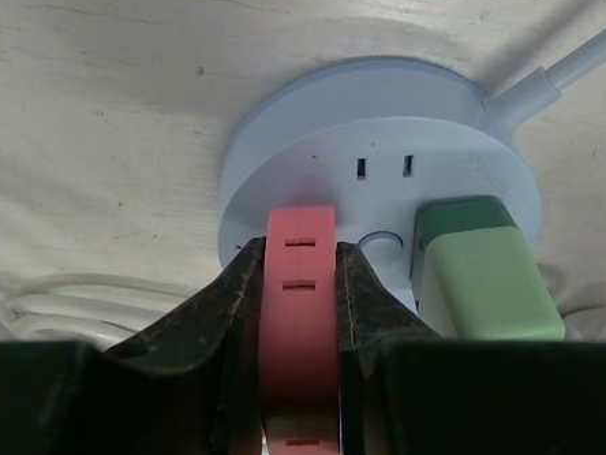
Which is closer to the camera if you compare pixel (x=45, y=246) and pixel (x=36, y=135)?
Pixel (x=36, y=135) is nearer the lens.
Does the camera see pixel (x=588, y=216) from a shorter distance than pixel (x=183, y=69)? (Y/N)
N
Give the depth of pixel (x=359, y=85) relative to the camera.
It's roughly 5.7 in from the lens.
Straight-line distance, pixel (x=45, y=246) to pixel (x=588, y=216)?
My estimate is 8.2 in.
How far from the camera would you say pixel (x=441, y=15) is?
Looks like 5.6 in.
